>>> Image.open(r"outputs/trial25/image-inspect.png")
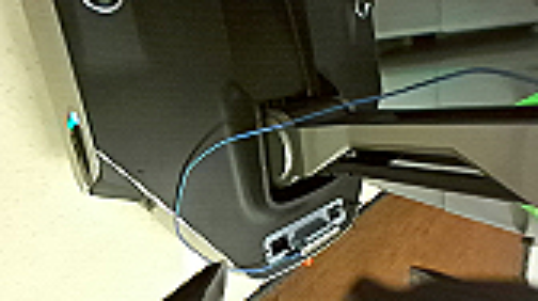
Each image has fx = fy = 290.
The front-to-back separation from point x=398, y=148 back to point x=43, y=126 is 24.8 cm.
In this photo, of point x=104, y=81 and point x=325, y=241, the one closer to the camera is point x=104, y=81.
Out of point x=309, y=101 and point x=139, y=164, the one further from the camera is point x=309, y=101.
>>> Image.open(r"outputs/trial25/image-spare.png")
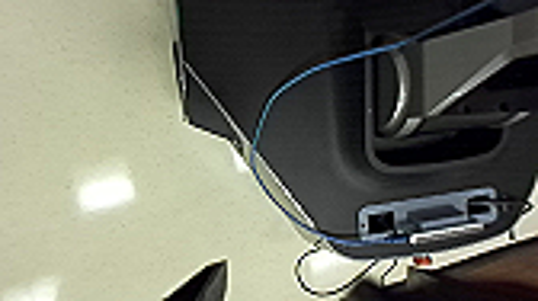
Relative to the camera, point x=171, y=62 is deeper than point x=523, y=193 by 19.6 cm.
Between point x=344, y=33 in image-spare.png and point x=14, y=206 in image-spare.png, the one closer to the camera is point x=344, y=33 in image-spare.png.
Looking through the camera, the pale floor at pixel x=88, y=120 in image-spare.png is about 67.4 cm away.
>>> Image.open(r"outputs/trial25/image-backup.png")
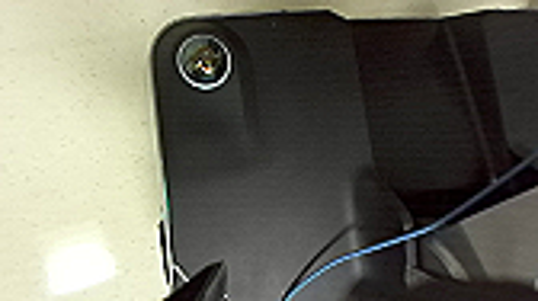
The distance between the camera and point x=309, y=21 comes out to 33.5 cm.
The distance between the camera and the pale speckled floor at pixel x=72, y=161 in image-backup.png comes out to 56.0 cm.
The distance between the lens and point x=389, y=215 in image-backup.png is 31.0 cm.
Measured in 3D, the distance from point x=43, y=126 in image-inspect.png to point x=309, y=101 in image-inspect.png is 54.9 cm.
